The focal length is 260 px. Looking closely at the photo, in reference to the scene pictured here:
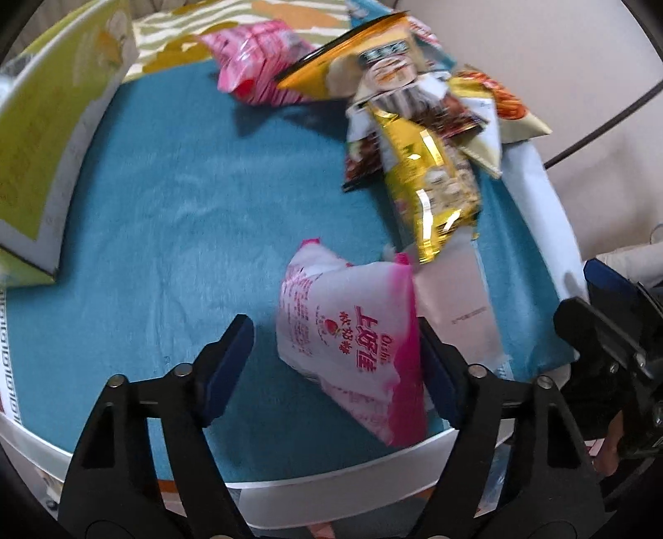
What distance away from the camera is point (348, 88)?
0.440 feet

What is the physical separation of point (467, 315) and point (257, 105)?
8.76 inches

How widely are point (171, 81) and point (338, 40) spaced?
177mm

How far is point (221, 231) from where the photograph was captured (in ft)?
0.484

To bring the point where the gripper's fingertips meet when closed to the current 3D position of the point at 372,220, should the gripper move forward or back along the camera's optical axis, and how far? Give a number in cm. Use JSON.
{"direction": "forward", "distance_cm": 4.1}

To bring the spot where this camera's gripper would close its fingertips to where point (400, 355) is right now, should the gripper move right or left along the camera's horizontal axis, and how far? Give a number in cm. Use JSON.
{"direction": "right", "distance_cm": 2.4}

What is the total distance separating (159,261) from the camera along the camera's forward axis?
13.3cm

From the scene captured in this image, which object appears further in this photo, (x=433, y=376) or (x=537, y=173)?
(x=537, y=173)

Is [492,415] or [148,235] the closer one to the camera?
[492,415]

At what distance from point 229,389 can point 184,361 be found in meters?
0.062

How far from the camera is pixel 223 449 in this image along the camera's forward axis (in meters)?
0.105

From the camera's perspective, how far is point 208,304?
0.437 ft

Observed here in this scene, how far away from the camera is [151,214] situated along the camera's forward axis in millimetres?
139

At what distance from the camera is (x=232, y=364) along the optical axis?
0.084 meters

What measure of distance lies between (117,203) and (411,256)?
20.5 centimetres

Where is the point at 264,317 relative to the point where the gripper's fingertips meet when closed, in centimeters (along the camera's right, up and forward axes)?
(-3.8, -0.1, 0.7)

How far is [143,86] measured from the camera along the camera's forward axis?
0.172m

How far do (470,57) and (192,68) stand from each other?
0.934 meters

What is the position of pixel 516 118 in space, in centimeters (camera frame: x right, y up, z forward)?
(15.2, 11.1, 14.6)

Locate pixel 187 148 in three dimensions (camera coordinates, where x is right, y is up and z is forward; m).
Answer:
(-0.108, 0.080, 0.159)

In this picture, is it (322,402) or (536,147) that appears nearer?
(322,402)

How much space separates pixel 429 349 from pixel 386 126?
0.347 ft

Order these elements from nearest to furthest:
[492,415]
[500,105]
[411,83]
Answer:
1. [492,415]
2. [411,83]
3. [500,105]

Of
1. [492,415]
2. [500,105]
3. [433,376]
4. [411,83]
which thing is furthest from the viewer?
[500,105]

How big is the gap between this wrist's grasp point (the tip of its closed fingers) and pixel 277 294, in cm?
3.5

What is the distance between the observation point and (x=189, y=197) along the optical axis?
14.9cm

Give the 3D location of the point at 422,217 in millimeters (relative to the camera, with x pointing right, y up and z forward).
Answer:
(43, 17, 114)
